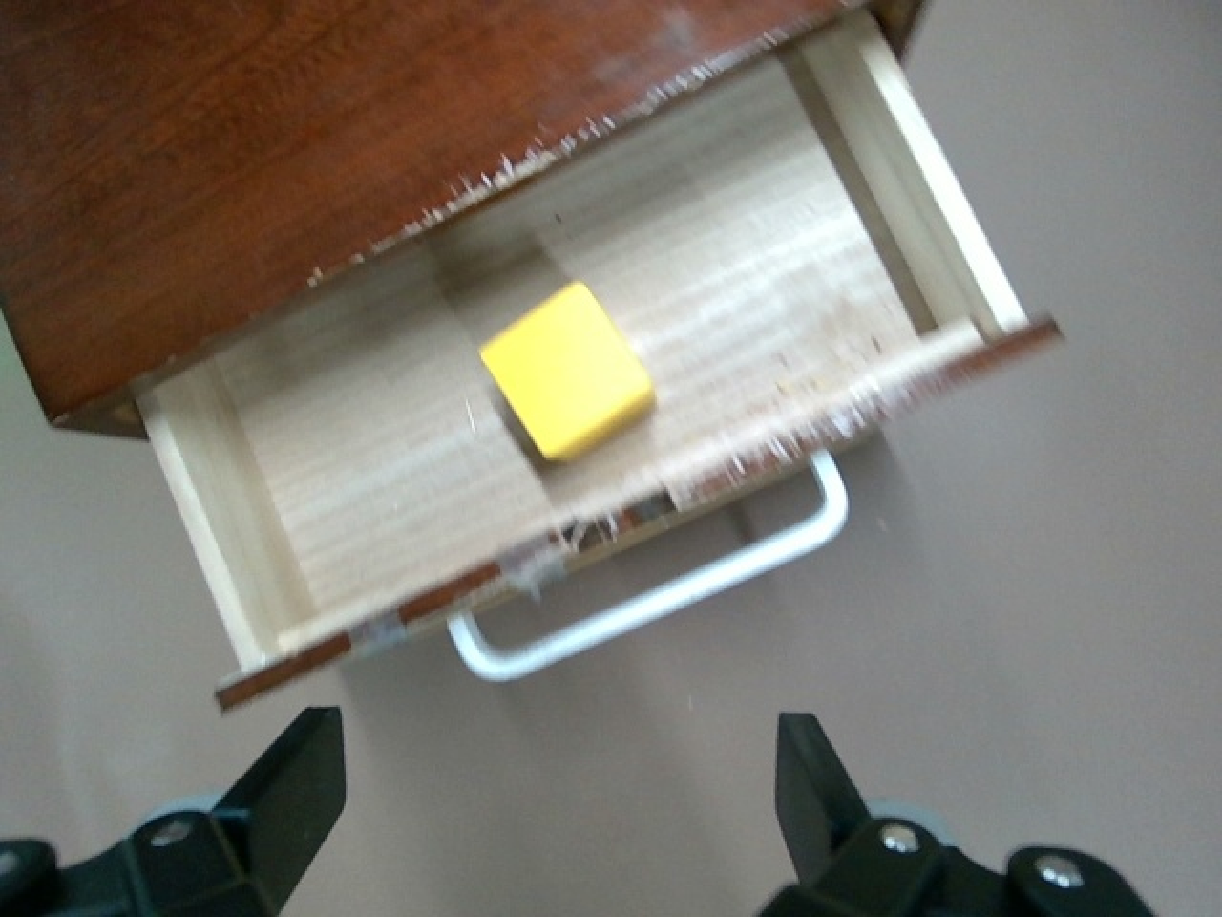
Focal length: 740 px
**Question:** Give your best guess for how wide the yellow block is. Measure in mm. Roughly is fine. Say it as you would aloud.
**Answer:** forty-nine millimetres

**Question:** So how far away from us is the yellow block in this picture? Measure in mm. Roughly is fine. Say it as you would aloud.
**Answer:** two hundred eighty millimetres

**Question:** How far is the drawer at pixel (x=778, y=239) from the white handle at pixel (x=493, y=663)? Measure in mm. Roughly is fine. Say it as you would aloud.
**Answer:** two hundred sixteen millimetres

